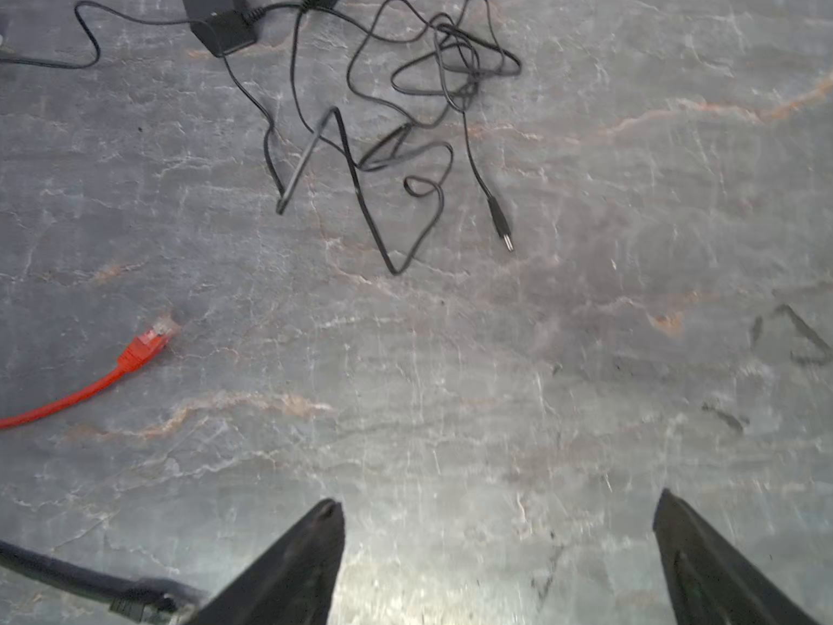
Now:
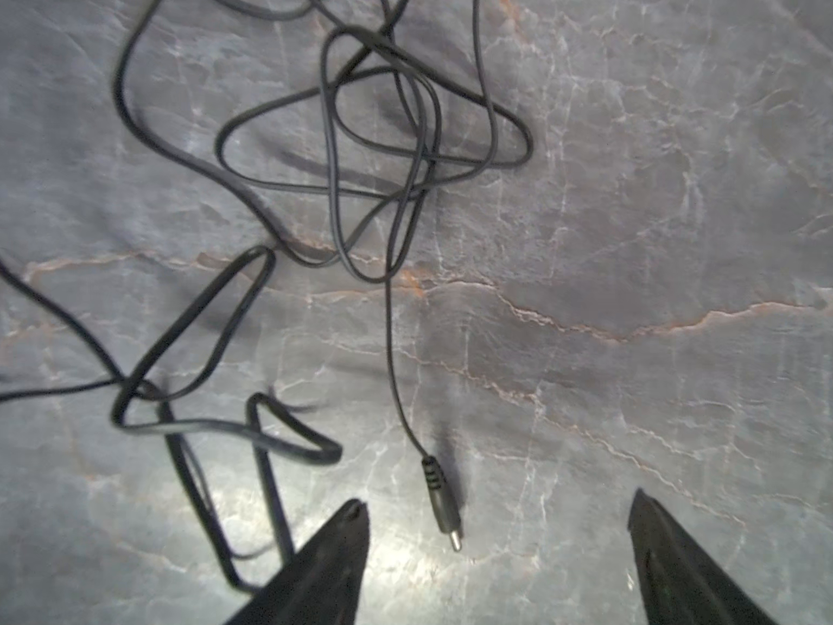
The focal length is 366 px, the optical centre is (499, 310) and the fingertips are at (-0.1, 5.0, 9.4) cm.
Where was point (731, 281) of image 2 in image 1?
[631, 105]
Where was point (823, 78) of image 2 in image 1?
[652, 16]
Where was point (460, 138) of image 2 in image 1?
[488, 65]
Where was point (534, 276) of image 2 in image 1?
[531, 119]
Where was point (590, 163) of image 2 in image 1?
[549, 68]
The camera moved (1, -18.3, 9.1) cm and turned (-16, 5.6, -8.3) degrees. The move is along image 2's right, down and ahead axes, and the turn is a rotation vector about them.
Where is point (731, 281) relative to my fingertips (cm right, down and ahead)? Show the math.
Match in image 1: (631, 105)
Lens distortion: small, but non-square pixels can throw off triangulation
Depth ≈ 13.3 cm
Right of the camera = (x - centre x) * depth / focal length = (731 - 499) * 13.3 / 366 = 8.4 cm
Down from the camera = (y - centre y) * depth / focal length = (281 - 310) * 13.3 / 366 = -1.1 cm
Offset = (right, down, depth) - fingertips = (8.4, -1.1, 13.3) - (-0.1, 5.0, 9.4) = (8.5, -6.1, 3.9) cm
If I closed now, would that point be between the fingertips? no
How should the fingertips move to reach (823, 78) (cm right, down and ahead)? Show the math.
Match in image 1: (652, 16)
Lens distortion: small, but non-square pixels can throw off triangulation
Depth ≈ 12.9 cm
Right of the camera ≈ 11.5 cm
Down from the camera ≈ -7.7 cm
Offset = (right, down, depth) - fingertips = (11.5, -7.7, 12.9) - (-0.1, 5.0, 9.4) = (11.6, -12.7, 3.5) cm
If I closed now, would that point be between the fingertips? no
